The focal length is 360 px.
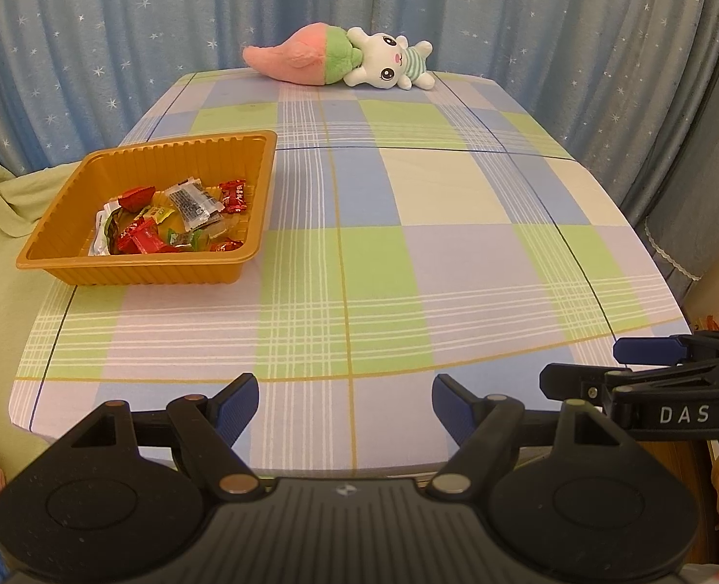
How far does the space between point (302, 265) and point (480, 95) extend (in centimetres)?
63.1

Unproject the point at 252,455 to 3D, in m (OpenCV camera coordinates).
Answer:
(-0.078, 0.121, 0.241)

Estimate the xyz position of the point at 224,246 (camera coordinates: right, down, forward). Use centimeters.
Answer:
(-13.1, -4.5, 33.3)

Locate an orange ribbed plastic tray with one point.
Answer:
(238, 268)

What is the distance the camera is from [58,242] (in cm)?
30.4

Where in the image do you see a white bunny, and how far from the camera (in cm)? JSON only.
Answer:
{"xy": [376, 60], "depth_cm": 60.2}

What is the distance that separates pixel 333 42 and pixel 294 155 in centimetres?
29.3

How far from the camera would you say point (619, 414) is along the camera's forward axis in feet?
0.382

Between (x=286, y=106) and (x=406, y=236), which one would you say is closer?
(x=406, y=236)

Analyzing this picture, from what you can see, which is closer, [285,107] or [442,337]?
[442,337]

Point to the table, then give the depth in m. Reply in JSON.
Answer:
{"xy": [404, 256], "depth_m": 0.374}

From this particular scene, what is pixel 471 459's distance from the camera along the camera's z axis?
68 millimetres

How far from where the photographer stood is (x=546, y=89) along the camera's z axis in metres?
0.903

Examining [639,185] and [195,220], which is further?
[639,185]

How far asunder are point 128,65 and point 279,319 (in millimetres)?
920

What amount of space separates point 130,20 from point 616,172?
171.0 cm

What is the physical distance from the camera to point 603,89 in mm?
892

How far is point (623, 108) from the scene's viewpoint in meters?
0.944

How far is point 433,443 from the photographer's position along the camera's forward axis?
0.846ft

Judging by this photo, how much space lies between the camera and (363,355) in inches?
11.85
